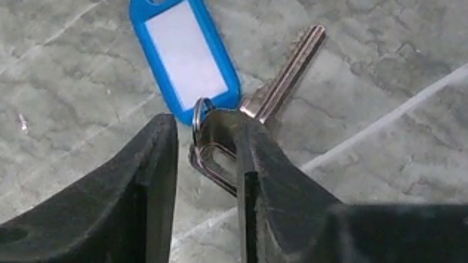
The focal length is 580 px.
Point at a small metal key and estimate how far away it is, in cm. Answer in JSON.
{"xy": [212, 124], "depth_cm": 16.5}
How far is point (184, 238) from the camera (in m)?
0.166
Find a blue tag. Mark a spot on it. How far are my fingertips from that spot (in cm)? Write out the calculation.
Where the fingertips would meet: pixel (216, 123), depth ≈ 14.9 cm
Blue tag: pixel (190, 61), depth ≈ 16.8 cm
Ahead = object depth - fingertip depth = 16.8 - 14.9 = 1.9 cm
Right of the fingertips ≈ -0.8 cm
Down from the fingertips ≈ -1.6 cm
Total distance = √(ahead² + right² + down²) = √(1.9² + (-0.8)² + (-1.6)²) = 2.6 cm
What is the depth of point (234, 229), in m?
0.163
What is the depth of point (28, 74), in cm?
18.5
